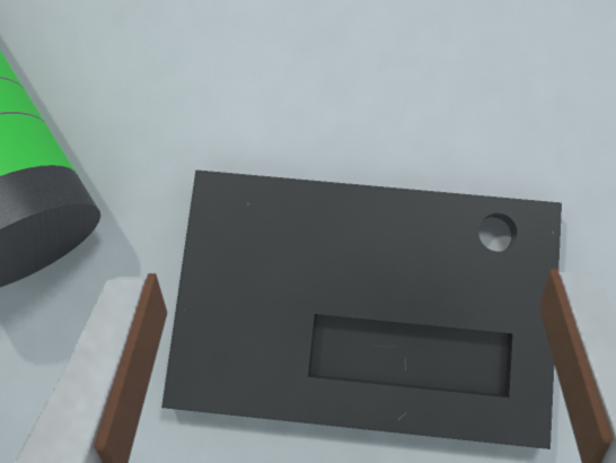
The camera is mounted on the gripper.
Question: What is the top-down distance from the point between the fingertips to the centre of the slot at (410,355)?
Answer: about 2.3 cm

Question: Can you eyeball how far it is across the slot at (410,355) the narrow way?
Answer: about 2.0 cm

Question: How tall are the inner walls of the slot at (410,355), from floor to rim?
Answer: about 0.8 cm

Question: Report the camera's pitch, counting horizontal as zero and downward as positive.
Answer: about 81 degrees

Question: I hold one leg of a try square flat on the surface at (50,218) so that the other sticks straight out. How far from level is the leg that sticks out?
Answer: about 0 degrees

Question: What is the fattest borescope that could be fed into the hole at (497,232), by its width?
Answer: about 1.3 cm

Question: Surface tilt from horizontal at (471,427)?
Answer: about 0 degrees

